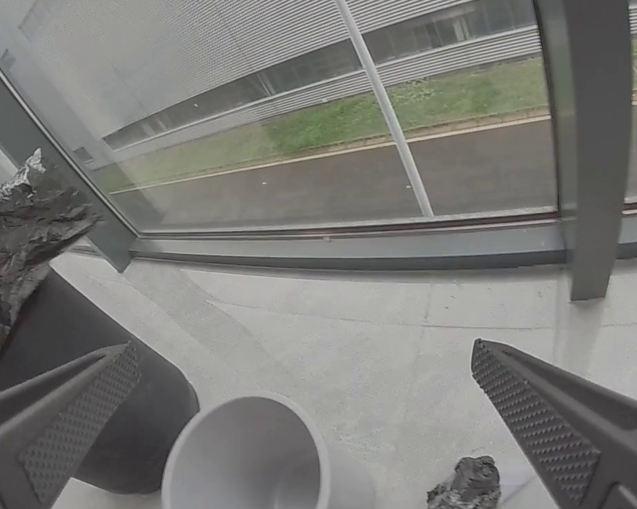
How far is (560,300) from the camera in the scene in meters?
0.578

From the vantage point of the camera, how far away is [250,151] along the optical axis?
763 mm

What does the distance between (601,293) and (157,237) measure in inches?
51.87

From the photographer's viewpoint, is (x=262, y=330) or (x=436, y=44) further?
(x=262, y=330)

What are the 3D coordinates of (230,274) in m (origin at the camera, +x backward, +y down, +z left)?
(-1.036, 0.062, 0.254)

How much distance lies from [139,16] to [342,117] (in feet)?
1.493

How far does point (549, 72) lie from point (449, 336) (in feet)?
1.534

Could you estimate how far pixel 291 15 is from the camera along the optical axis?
47.8 cm

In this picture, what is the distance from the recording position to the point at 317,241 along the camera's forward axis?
2.919 feet

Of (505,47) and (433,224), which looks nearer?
(505,47)

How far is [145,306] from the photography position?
1.118 metres

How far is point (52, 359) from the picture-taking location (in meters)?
0.492

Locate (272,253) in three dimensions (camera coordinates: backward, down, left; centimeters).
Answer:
(-93.9, -0.1, 11.8)

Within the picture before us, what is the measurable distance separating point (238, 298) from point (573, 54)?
0.884 m

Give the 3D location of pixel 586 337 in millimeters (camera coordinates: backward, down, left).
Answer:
(-519, 154, -434)

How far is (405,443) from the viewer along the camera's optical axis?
0.567 meters

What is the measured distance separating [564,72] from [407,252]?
0.480 metres

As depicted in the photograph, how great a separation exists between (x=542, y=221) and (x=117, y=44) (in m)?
0.956

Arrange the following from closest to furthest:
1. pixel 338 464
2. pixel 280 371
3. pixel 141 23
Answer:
1. pixel 338 464
2. pixel 141 23
3. pixel 280 371

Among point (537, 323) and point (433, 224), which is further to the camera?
point (433, 224)

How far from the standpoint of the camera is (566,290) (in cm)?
58.0

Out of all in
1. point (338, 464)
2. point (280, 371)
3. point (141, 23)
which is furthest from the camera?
point (280, 371)

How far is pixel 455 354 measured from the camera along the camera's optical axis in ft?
2.036
